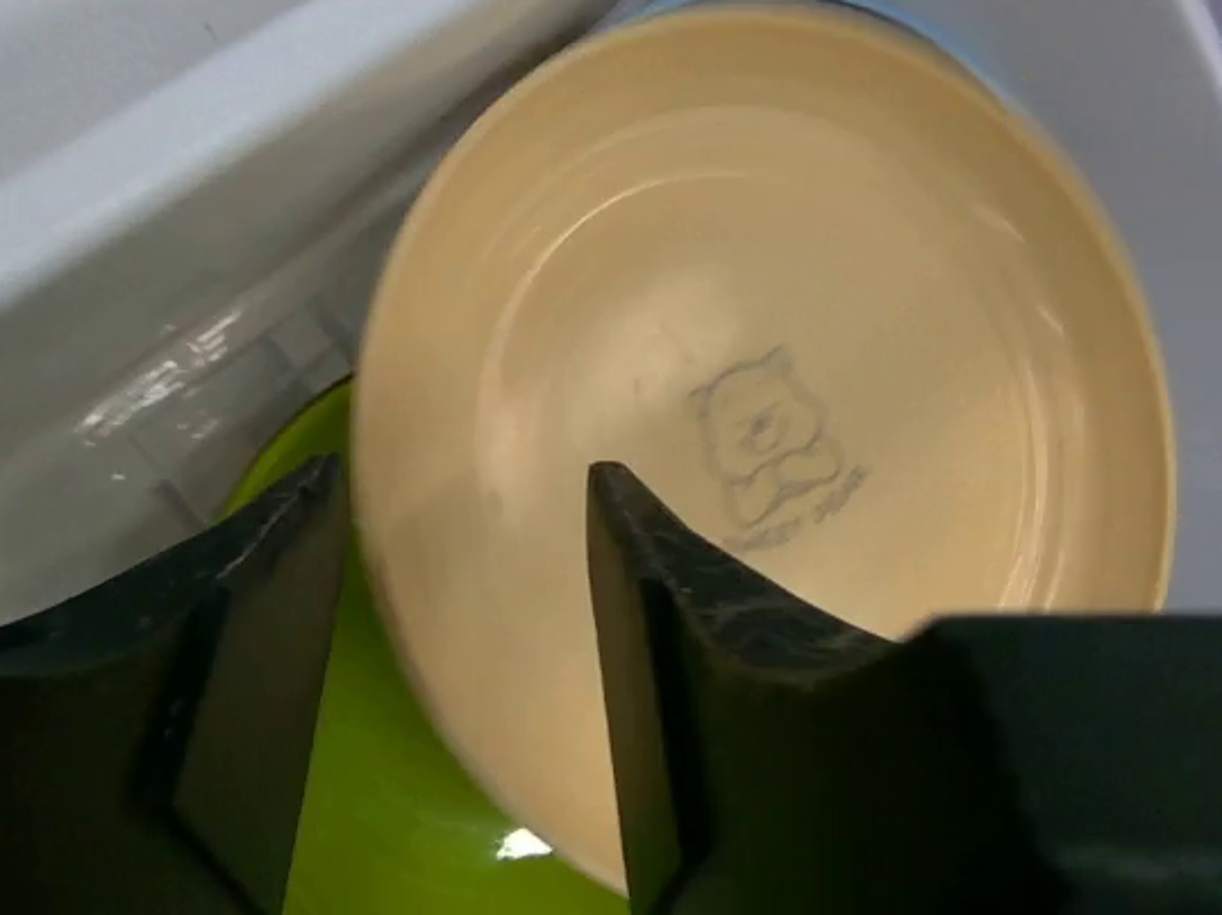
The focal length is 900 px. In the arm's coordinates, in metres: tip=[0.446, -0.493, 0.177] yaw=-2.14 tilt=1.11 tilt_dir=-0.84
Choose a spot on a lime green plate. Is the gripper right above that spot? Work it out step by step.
Lime green plate: pixel (400, 834)
Where the gripper would land: (399, 484)
Error right in the image ~ 0.012 m
Error up in the image ~ -0.074 m
Image right, in the arm's axes = (cos(yaw), sin(yaw)) = (cos(-2.14), sin(-2.14)) = (-0.539, -0.842)
Image up, in the arm's axes = (-sin(yaw), cos(yaw)) = (0.842, -0.539)
Move = error right * image right + error up * image up = 0.012 * (-0.539, -0.842) + (-0.074) * (0.842, -0.539) = (-0.069, 0.030) m
New position = tip + move = (0.446, -0.493) + (-0.069, 0.030) = (0.377, -0.463) m
Length of the move = sqrt((-0.069)**2 + 0.030**2) = 0.075 m
Lined up (within 0.02 m)? 0.075 >= 0.02, so no
